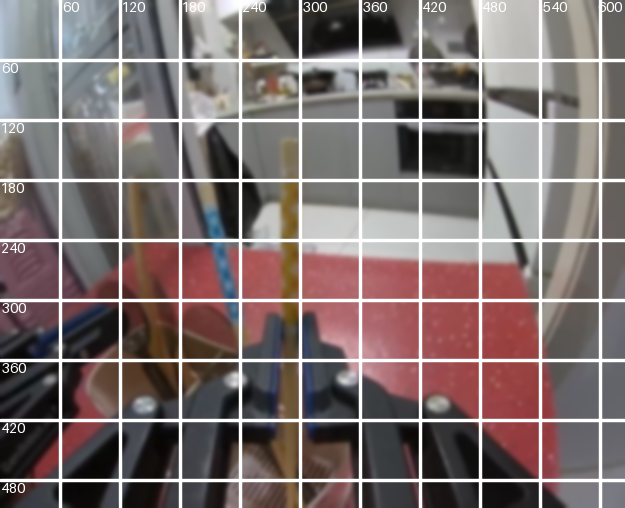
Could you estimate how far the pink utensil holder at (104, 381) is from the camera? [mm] 138 mm
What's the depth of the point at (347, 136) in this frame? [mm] 1713 mm
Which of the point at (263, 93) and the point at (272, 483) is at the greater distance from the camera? the point at (263, 93)
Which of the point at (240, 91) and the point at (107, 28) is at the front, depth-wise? the point at (107, 28)
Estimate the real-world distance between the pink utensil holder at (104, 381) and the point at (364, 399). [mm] 163 mm
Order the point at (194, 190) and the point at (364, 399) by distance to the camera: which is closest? the point at (364, 399)
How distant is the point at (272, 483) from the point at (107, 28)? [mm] 815 mm
